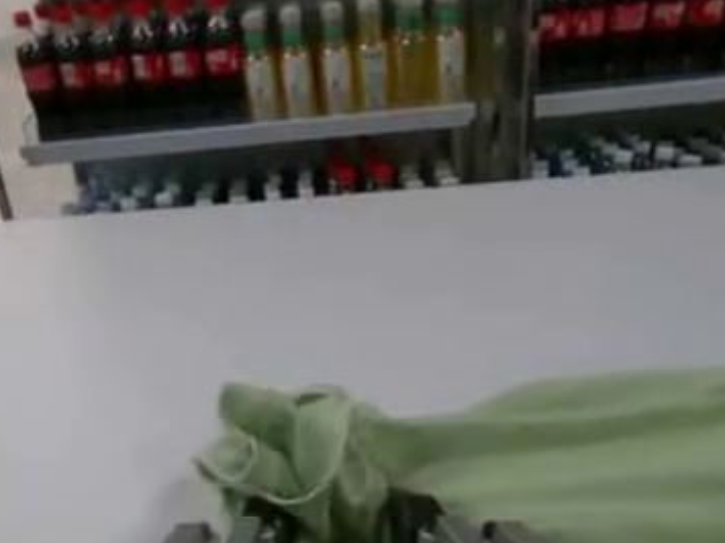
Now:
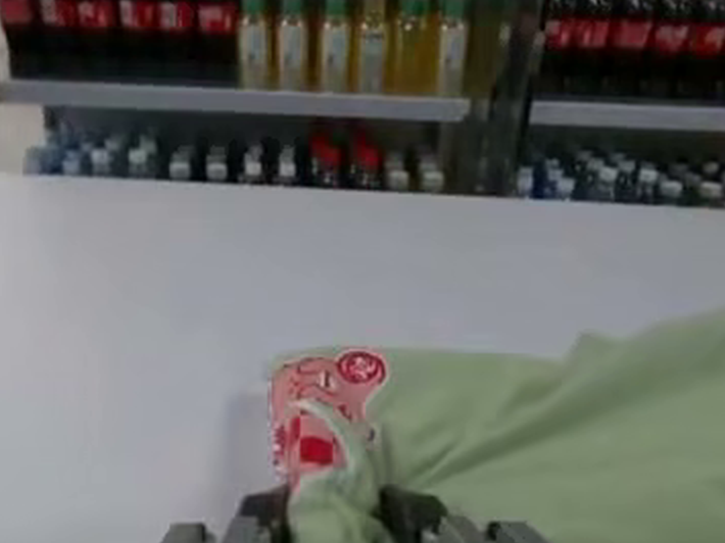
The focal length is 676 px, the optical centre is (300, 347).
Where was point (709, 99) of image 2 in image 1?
[718, 69]
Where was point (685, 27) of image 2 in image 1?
[681, 2]
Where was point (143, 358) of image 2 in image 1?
[159, 353]
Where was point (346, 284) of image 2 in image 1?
[341, 274]
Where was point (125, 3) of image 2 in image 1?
[137, 58]
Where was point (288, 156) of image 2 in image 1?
[306, 180]
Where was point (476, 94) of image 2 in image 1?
[481, 97]
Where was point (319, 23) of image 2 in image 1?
[320, 51]
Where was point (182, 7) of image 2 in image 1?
[190, 54]
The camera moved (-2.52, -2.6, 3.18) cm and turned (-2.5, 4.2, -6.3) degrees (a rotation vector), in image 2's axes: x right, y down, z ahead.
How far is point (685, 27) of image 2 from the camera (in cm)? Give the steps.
In image 1: (681, 2)
Lens distortion: small
Corrected for the turn = (681, 2) rotated by (2.5, -4.2, 6.3) degrees = (661, 20)
Shift in x = 661 − 685 = -24 px
Pixels from centre = 661 − 300 = 361 px
Depth = (focal length × move right − pixels from centre × move ahead) ÷ shift = (676 × (-2.52) − 361 × 3.18) ÷ (-24) = (-1703.52 − 1147.98) ÷ (-24) = -2851.5 ÷ (-24) = 118.8 cm
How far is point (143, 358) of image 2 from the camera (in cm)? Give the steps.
In image 1: (159, 353)
Lens distortion: small
Corrected for the turn = (159, 353) rotated by (2.5, -4.2, 6.3) degrees = (108, 305)
Shift in y = 305 − 358 = -53 px
Pixels from centre = 305 − 347 = -42 px
Depth = (focal length × move down − pixels from centre × move ahead) ÷ shift = (676 × (-2.6) − (-42) × 3.18) ÷ (-53) = (-1757.6 − (-133.56)) ÷ (-53) = -1624.04 ÷ (-53) = 30.6 cm
